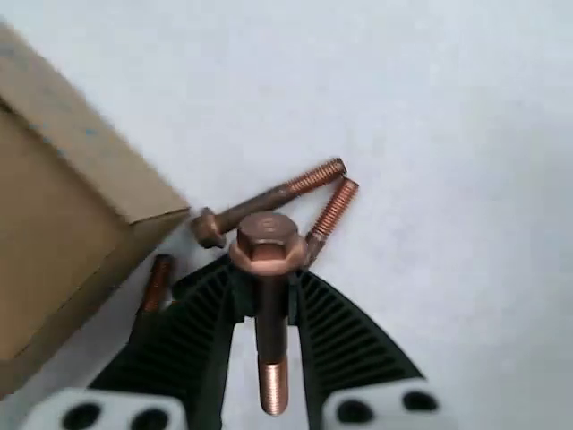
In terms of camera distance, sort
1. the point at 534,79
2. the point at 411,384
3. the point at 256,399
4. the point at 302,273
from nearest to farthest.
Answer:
1. the point at 411,384
2. the point at 302,273
3. the point at 534,79
4. the point at 256,399

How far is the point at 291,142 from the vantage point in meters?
0.19

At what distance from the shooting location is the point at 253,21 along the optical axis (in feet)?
0.61

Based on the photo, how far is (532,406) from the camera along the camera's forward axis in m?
0.19

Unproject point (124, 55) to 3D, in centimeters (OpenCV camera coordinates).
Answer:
(-7.8, -7.6, 19.5)

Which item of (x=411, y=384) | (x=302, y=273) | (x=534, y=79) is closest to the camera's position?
(x=411, y=384)

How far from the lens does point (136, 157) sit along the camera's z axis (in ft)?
0.63

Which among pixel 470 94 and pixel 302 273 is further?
pixel 470 94

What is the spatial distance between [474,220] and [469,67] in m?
0.07

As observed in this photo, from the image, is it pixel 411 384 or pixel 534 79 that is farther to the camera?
pixel 534 79

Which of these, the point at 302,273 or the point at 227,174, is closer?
the point at 302,273

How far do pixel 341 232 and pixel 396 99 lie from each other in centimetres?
6.5

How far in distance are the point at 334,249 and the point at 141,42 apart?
0.14 metres

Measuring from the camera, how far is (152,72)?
0.644 ft

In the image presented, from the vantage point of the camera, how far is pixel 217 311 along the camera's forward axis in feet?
0.36

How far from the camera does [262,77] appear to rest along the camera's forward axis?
189 millimetres

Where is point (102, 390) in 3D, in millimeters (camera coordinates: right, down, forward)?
(-37, 36, 82)

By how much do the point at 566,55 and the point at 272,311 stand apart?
0.519 feet

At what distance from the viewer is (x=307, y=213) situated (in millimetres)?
193

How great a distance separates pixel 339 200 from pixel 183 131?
3.32 inches

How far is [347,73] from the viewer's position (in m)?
0.18

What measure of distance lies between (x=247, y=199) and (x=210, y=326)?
9.9 centimetres

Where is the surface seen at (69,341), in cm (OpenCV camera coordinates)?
(-11.9, 7.0, 22.1)
